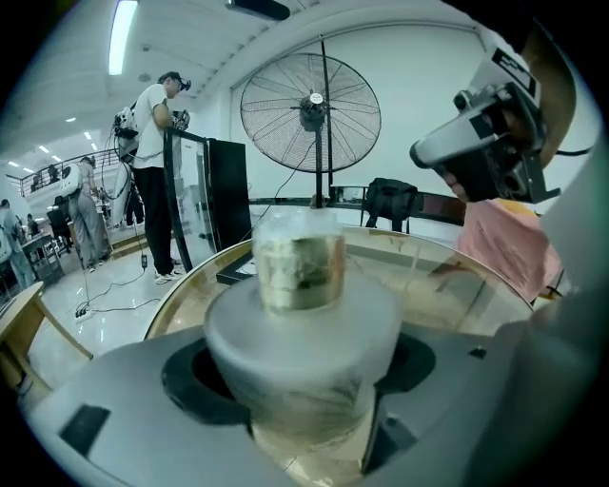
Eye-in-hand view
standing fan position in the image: x=310, y=113
